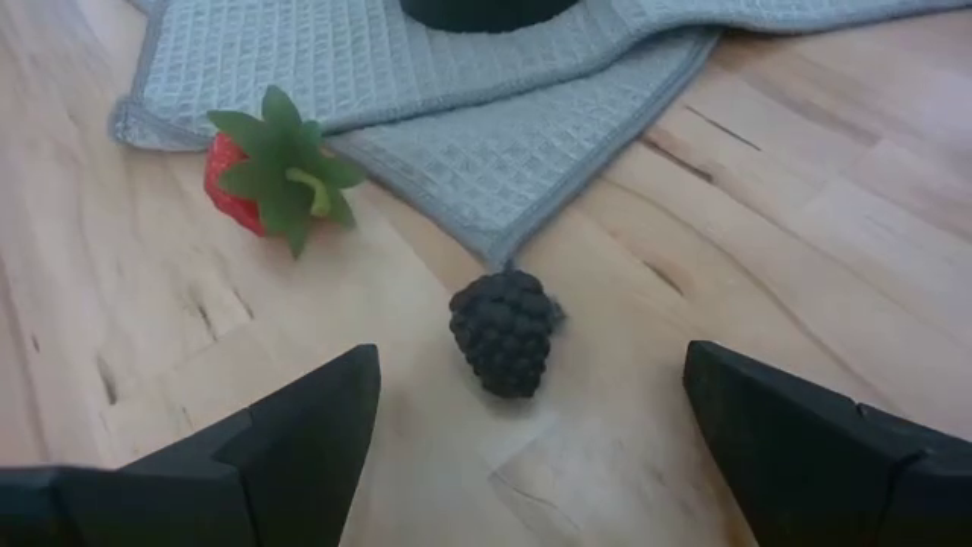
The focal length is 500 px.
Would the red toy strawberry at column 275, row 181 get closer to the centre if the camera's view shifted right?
no
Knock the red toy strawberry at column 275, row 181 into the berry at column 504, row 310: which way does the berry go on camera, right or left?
right
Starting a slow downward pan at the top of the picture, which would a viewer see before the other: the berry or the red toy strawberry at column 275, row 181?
the red toy strawberry
